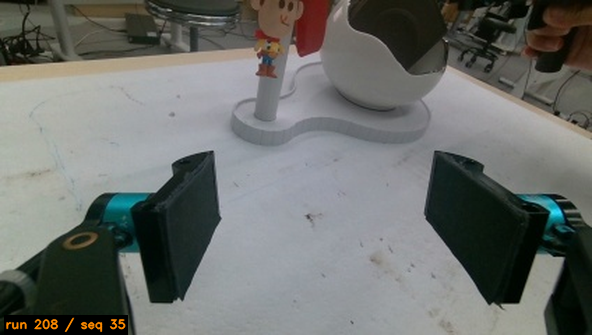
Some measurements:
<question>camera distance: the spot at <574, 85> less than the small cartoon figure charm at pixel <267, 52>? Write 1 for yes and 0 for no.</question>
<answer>0</answer>
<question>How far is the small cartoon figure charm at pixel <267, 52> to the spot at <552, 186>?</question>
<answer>Close to 33.3 cm.</answer>
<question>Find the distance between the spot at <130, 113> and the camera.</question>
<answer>Roughly 25.4 cm.</answer>
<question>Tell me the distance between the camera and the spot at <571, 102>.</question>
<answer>Somewhere near 256.5 cm.</answer>
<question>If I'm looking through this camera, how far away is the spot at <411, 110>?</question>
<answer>About 35.7 cm.</answer>
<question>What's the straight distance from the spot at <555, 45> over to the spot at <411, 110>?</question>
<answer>About 15.2 cm apart.</answer>
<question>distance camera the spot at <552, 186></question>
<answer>Estimated at 32.1 cm.</answer>
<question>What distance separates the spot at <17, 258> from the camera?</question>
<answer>I'd estimate 14.2 cm.</answer>
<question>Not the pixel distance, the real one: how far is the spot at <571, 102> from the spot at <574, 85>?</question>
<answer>~19.8 cm</answer>
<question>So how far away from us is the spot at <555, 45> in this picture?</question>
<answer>About 31.1 cm from the camera.</answer>
